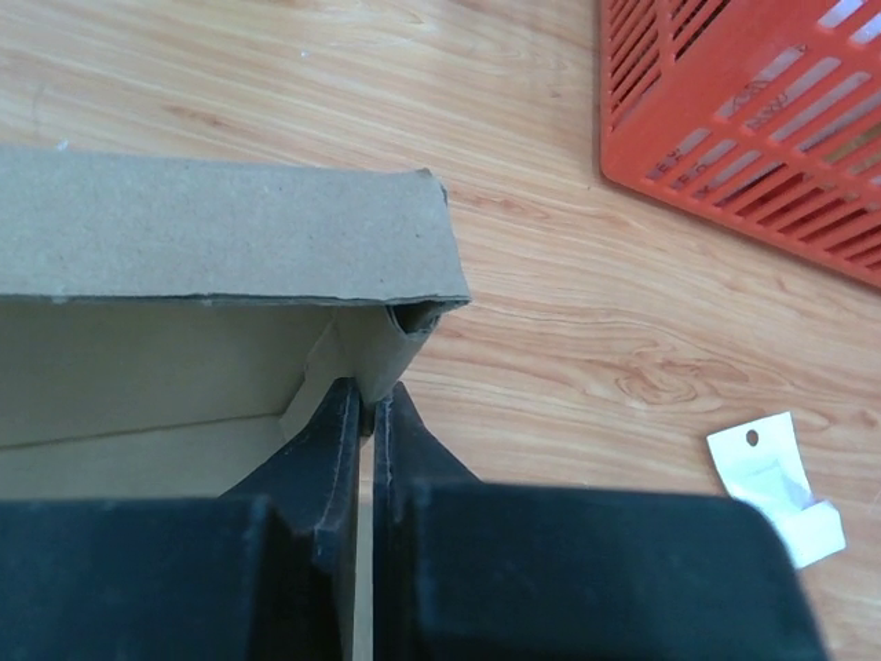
<question>Determine whether the small white tag near (753, 448) is within 400 mm of the end-effector fingertips. Answer yes or no.</question>
<answer>Yes.</answer>
<question>how far left-right is the red basket near (777, 99) relative to the hand
Report lengths in millimeters. Positive means right.</question>
<answer>181</answer>
<question>The paper box near (80, 320) sits on which side of the fingers, left or right?</question>
<answer>left</answer>
<question>Report the depth value at the paper box near (80, 320). Report lengths in millimeters.</question>
<answer>127</answer>
<question>How deep is the red basket near (777, 99) relative to the fingertips, in the gripper's pointing direction (millimeters)?</question>
<answer>153</answer>
